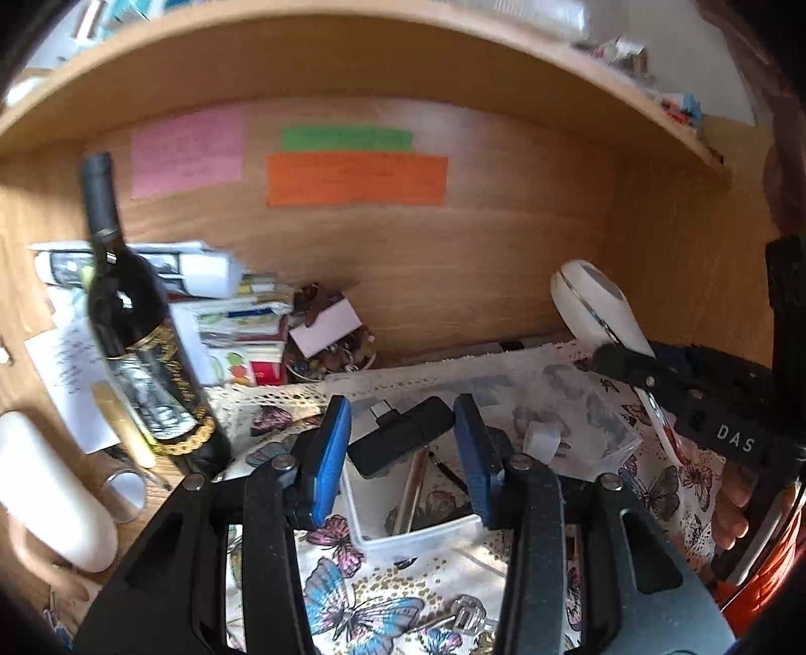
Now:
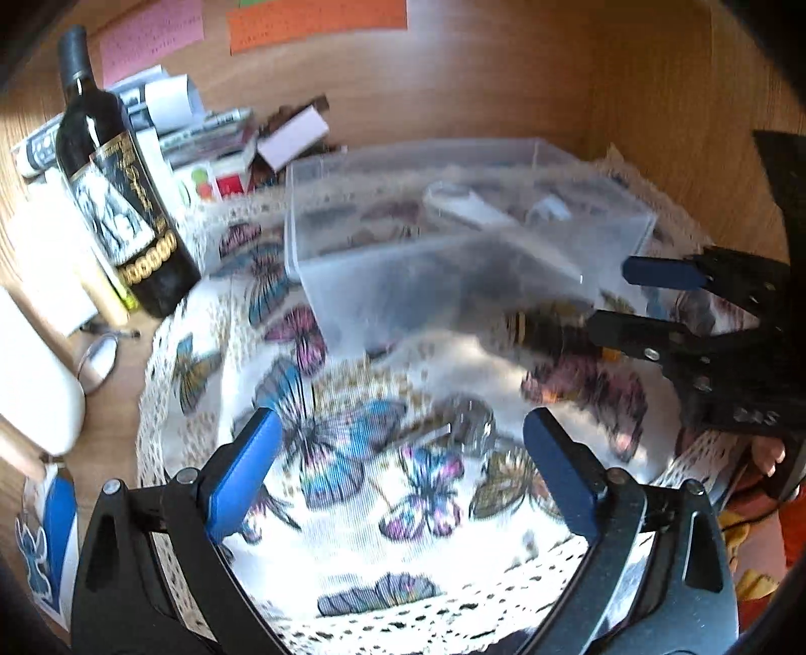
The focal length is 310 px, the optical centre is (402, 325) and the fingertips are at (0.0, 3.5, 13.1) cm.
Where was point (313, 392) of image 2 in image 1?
[354, 590]
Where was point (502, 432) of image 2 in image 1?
[490, 619]
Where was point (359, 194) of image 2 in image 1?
[383, 388]
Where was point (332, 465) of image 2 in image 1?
[370, 639]
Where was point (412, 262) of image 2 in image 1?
[442, 532]
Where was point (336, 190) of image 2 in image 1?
[363, 387]
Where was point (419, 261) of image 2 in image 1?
[448, 525]
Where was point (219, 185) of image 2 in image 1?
[254, 369]
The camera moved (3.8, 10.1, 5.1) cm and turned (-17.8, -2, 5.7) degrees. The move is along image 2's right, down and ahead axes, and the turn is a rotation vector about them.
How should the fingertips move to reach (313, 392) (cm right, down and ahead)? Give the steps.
In image 1: (354, 590)
Lens distortion: large, but it has little effect on this depth
Without the rotation = (354, 590) rotated by (17.8, 2, -5.7) degrees = (390, 457)
Parallax in x = 390 - 313 = 77 px
Pixels from centre = 390 - 402 = -12 px
Depth = (focal length × move right - pixels from centre × move ahead) / parallax = (310 × 3.8 - (-12) × 5.1) / 77 = (1178 - (-61.2)) / 77 = 1239.2 / 77 = 16.1 cm
Right of the camera ≈ -4.9 cm
Down from the camera ≈ 3.6 cm
From the fingertips = (right, down, depth) - fingertips = (-4.9, 3.6, 16.1) - (0.0, 3.5, 13.1) = (-4.9, 0.1, 3.0) cm
Would closing now pinch that exact spot? no
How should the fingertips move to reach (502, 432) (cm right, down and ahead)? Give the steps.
In image 1: (490, 619)
Lens distortion: too large to triangulate
Estimated depth ≈ 15.0 cm
Right of the camera ≈ 5.3 cm
Down from the camera ≈ 5.6 cm
From the fingertips = (right, down, depth) - fingertips = (5.3, 5.6, 15.0) - (0.0, 3.5, 13.1) = (5.3, 2.1, 1.9) cm
Would closing now pinch that exact spot? no
